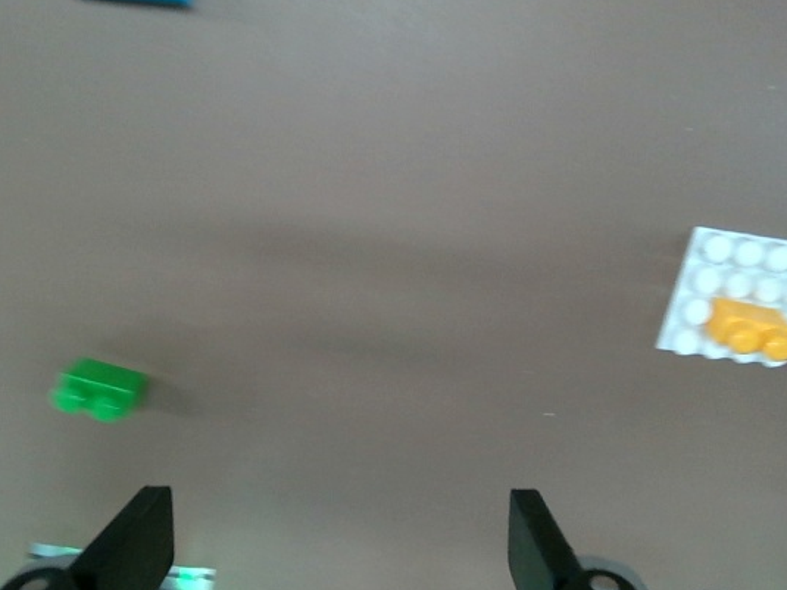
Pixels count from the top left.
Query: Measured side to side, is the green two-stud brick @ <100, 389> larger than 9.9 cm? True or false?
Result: false
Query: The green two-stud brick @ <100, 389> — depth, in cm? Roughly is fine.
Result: roughly 52 cm
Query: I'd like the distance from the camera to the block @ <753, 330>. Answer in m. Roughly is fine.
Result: roughly 0.51 m
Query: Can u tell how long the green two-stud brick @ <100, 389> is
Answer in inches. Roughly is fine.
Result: roughly 3 in
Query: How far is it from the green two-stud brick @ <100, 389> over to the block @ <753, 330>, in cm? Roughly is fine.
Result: roughly 60 cm
